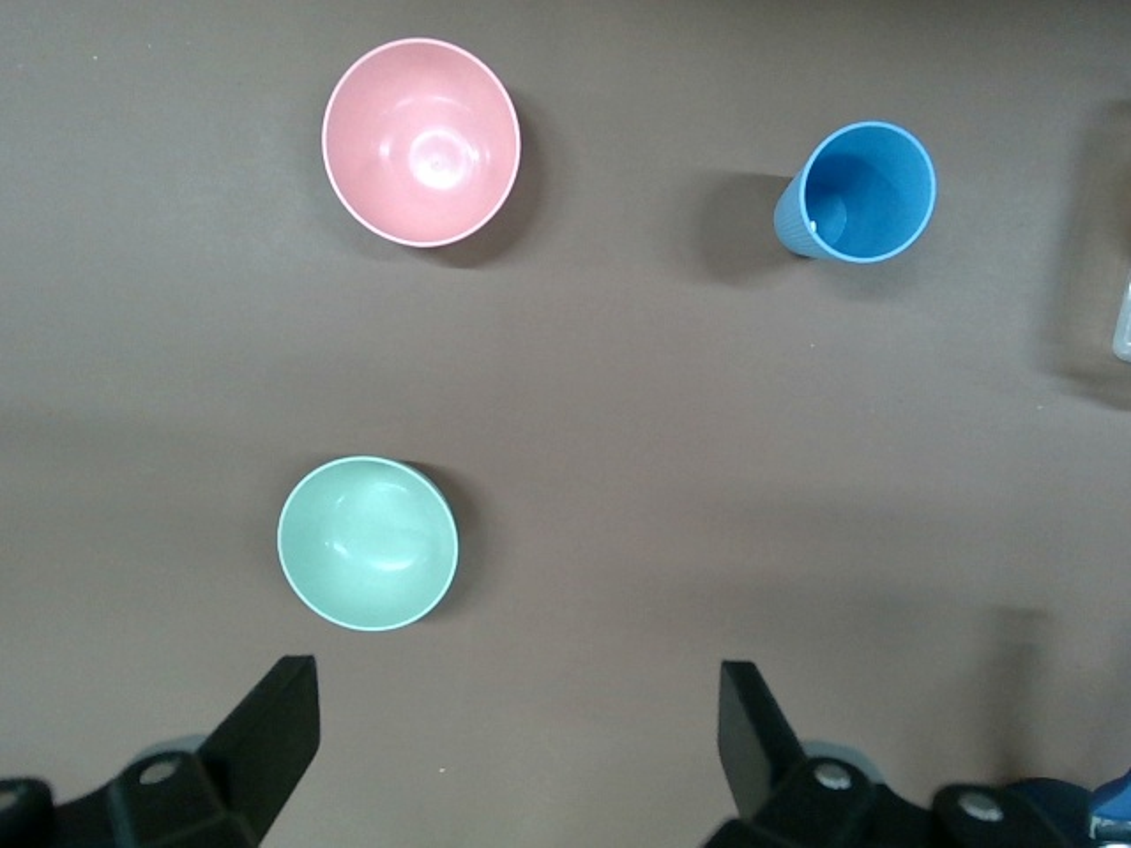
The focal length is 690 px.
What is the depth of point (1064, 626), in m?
0.563
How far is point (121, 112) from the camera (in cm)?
51.3
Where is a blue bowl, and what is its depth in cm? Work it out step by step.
Pixel: (366, 529)
Endpoints: (278, 543), (456, 543)
Size in the image = 456 - 278 = 178 px
Real size ~ 13.3 cm
Distance from the camera = focal length * real size / size in the image = 690 * 13.3 / 178 = 51.6 cm
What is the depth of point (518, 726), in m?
0.585
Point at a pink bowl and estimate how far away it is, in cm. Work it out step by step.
Pixel: (421, 145)
Endpoints: (348, 70), (493, 215)
Size in the image = sqrt((493 - 348)**2 + (215 - 70)**2) = 205 px
Real size ~ 13.6 cm
Distance from the camera = focal length * real size / size in the image = 690 * 13.6 / 205 = 45.8 cm
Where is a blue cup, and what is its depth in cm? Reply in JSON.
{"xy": [857, 204], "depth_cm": 49.3}
